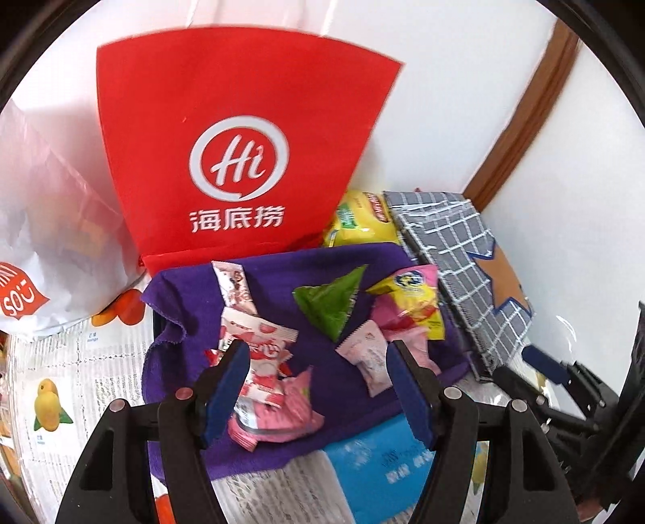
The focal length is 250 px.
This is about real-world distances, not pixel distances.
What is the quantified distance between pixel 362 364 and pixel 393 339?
0.048 metres

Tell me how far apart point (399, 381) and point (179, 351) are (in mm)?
211

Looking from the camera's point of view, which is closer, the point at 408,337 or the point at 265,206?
the point at 265,206

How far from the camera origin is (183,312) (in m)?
0.242

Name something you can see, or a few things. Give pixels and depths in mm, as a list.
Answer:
- purple cloth (278, 265): 289 mm

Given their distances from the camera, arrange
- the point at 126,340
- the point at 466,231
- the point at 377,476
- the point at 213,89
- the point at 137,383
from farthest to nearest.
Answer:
the point at 466,231 → the point at 126,340 → the point at 137,383 → the point at 377,476 → the point at 213,89

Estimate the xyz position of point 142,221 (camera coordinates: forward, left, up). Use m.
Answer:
(0.185, 0.164, 0.056)

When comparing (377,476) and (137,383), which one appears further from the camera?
(137,383)

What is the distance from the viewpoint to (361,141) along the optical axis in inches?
7.71

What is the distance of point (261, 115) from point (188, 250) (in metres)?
0.160

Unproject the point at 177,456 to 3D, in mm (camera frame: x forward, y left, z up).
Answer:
(45, 37, -46)

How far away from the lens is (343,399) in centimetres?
23.3

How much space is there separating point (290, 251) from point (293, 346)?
11.0 centimetres

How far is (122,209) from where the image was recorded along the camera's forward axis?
0.164m

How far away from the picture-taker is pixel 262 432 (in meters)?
0.161

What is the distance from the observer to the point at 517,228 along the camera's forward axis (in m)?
0.452

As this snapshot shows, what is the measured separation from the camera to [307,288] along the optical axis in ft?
0.886

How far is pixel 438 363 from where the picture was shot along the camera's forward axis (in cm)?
27.1
